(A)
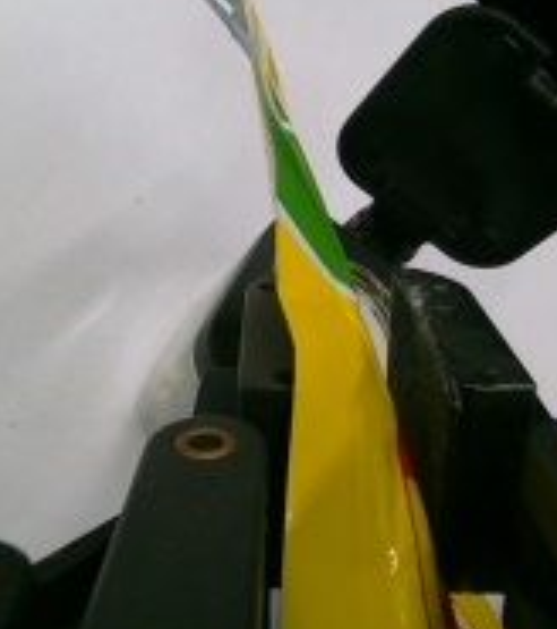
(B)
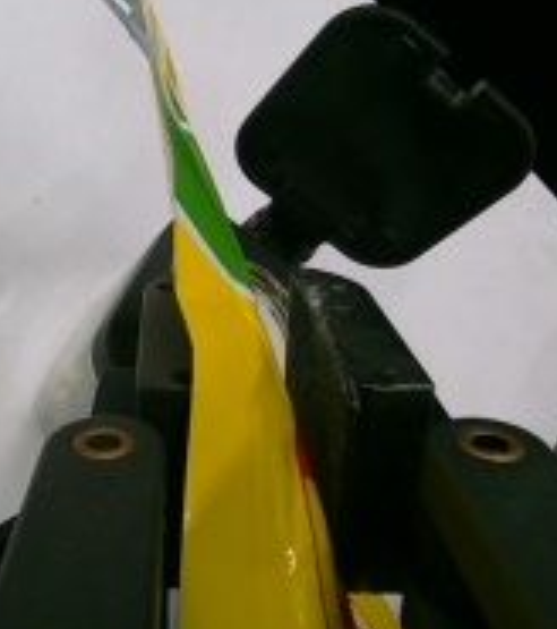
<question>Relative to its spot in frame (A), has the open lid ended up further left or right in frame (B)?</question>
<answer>left</answer>
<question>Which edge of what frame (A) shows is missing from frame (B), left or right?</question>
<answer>left</answer>
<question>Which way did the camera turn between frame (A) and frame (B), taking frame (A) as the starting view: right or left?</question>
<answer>right</answer>
